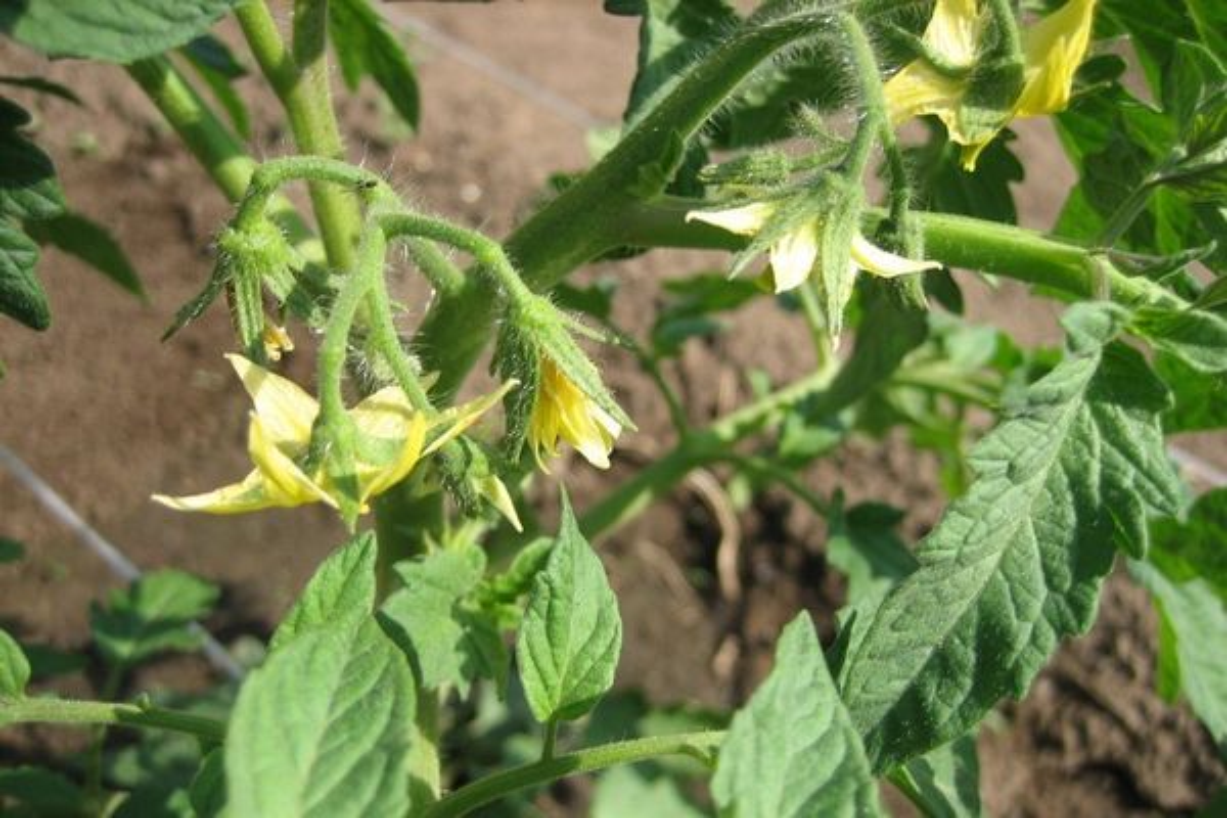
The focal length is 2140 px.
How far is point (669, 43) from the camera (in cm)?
20.4
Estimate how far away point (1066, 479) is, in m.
0.169
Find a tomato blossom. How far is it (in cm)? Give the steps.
Pixel: (293, 442)
Opposite edges: (154, 495), (510, 385)
Size in pixels = √((510 - 154)² + (495 - 385)²) = 373 px
Real size ≈ 2.9 cm
Distance from the camera = focal length · real size / size in pixels = 2140 · 2.9 / 373 = 16.6 cm
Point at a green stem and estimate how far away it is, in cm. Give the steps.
Pixel: (939, 246)
Opposite edges: (628, 213), (1185, 303)
Size in pixels = √((1185 - 628)² + (303 - 213)²) = 564 px
Real size ≈ 4.7 cm
Distance from the camera = focal length · real size / size in pixels = 2140 · 4.7 / 564 = 17.8 cm
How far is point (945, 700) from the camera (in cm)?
16.6
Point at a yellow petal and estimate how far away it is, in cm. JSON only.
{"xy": [223, 497], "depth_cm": 16.1}
